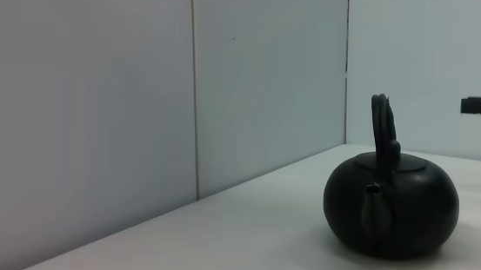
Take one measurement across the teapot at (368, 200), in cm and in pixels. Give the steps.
Real size ≈ 11.2 cm
Edge pixels: (332, 229), (422, 159)
Size in the image = sqrt((422 - 332)^2 + (229 - 159)^2) = 114 px
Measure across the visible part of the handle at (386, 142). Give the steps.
Real size ≈ 7.8 cm
Edge pixels: (382, 94), (390, 174)
Size in the image = sqrt((390 - 382)^2 + (174 - 94)^2) = 80 px
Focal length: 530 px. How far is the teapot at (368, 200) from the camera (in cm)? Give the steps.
Distance from the camera = focal length * real size / size in the image = 530 * 11.2 / 114 = 52.1 cm
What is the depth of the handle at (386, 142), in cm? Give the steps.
Distance from the camera = focal length * real size / size in the image = 530 * 7.8 / 80 = 51.7 cm
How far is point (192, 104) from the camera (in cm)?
67.8
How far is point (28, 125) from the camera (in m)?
0.507
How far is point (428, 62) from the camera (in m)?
0.912
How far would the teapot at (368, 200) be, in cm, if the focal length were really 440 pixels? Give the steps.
Distance from the camera = focal length * real size / size in the image = 440 * 11.2 / 114 = 43.2 cm
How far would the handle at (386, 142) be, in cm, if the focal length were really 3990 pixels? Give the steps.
Distance from the camera = focal length * real size / size in the image = 3990 * 7.8 / 80 = 389.0 cm
